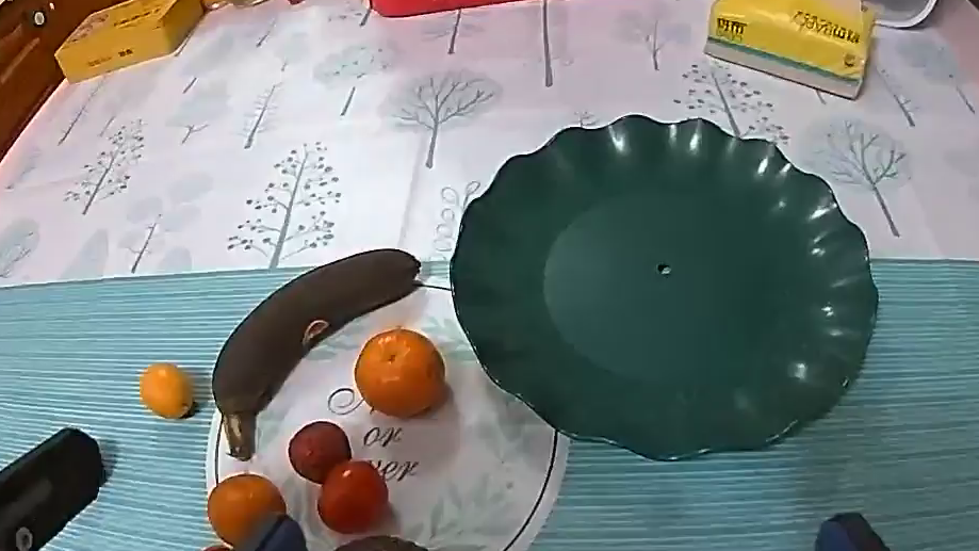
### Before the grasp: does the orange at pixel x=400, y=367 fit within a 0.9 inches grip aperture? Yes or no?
no

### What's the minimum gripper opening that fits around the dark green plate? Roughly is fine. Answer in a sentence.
The true width of the dark green plate is 9 inches.

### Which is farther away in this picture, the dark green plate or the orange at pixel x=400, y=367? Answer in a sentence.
Of the dark green plate and the orange at pixel x=400, y=367, the more distant from the viewpoint is the dark green plate.

